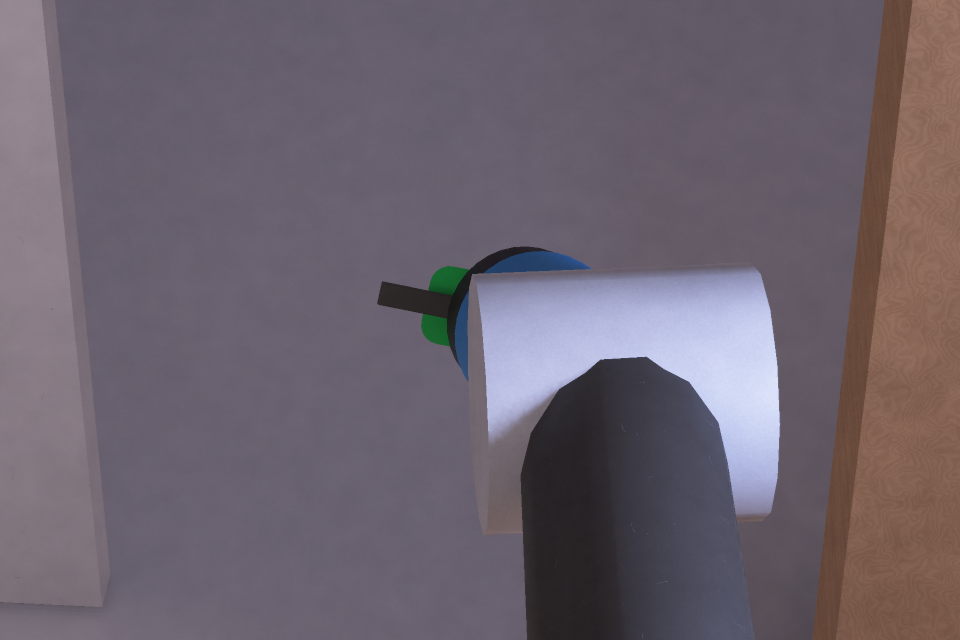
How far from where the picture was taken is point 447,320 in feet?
3.705

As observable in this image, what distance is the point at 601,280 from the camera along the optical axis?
0.946 m

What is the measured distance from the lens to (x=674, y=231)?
116.81 inches

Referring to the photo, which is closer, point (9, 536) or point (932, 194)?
point (932, 194)

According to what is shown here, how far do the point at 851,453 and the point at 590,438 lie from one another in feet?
2.954

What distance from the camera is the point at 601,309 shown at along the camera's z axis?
933 mm

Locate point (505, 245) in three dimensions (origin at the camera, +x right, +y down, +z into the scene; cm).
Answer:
(2.7, -7.8, 294.4)

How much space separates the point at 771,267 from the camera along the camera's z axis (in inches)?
114.88

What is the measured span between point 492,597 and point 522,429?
5.297 ft

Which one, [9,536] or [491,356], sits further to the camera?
[9,536]

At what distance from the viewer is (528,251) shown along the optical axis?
111.6 cm

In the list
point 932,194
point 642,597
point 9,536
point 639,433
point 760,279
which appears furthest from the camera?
point 9,536

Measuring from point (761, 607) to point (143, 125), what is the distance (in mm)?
991

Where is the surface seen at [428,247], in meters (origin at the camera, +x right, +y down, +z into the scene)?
(-0.054, -0.076, 2.940)

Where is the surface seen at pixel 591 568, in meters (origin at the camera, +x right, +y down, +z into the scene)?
(0.033, 0.073, 0.829)

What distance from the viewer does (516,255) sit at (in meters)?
1.096

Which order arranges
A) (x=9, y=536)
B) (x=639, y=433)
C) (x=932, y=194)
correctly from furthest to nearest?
(x=9, y=536) → (x=932, y=194) → (x=639, y=433)

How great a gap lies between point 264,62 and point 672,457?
7.841 feet

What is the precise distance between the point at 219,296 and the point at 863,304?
1247 mm

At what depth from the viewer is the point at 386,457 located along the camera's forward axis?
8.764 feet

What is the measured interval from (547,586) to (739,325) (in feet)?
0.447

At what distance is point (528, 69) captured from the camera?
126.60 inches
